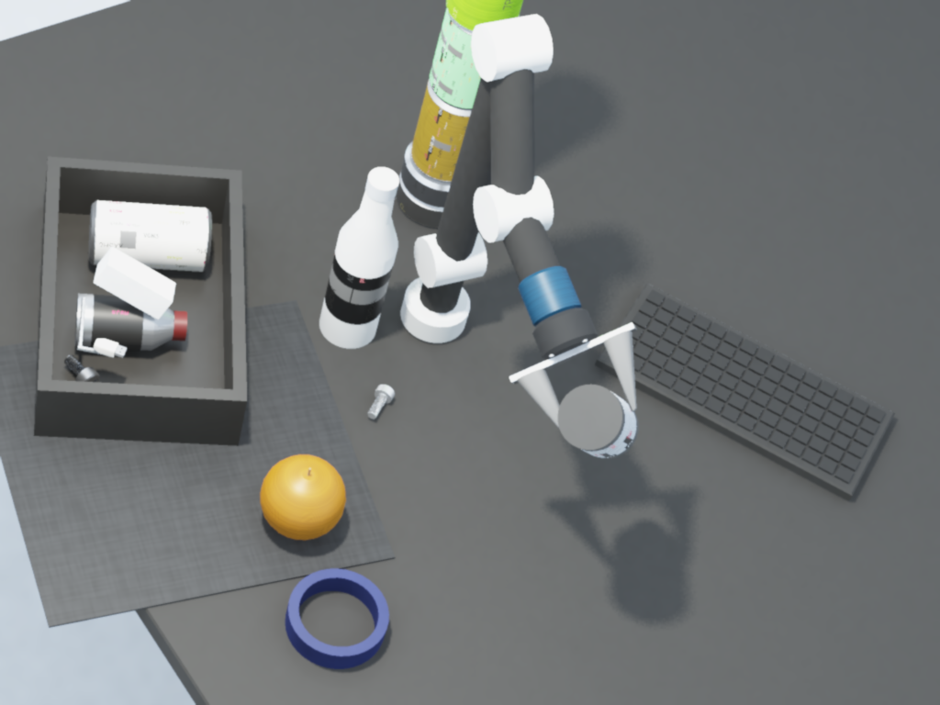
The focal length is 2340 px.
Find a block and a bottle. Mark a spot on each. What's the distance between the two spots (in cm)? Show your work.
Block: at (134, 283), depth ≈ 229.4 cm
Bottle: at (598, 421), depth ≈ 208.8 cm
Offset across the image ≈ 46.3 cm
Depth offset = 229.4 - 208.8 = 20.6 cm
Distance = sqrt(offset across the image^2 + depth offset^2) = sqrt(46.3^2 + 20.6^2) = 50.7 cm
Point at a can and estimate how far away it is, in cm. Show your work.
Pixel: (151, 234)
Edges: (89, 232), (211, 240)
Span in the image = sqrt((211 - 89)^2 + (240 - 232)^2) = 122 px
Physical span ≈ 12.3 cm
Depth = focal length * physical span / span in the image = 2340 * 12.3 / 122 = 235.9 cm
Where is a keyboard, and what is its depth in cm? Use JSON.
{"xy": [752, 392], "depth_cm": 247.5}
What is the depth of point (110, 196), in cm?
244.0
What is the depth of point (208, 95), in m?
2.607
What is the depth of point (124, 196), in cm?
244.1
